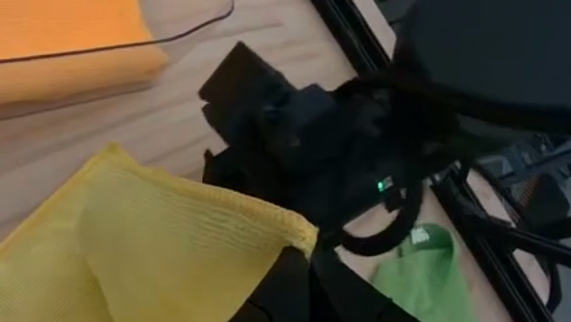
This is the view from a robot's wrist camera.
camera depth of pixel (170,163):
37 centimetres
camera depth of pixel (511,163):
258 centimetres
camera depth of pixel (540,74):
15 centimetres
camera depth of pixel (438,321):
48 centimetres
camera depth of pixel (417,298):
47 centimetres
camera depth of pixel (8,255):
26 centimetres
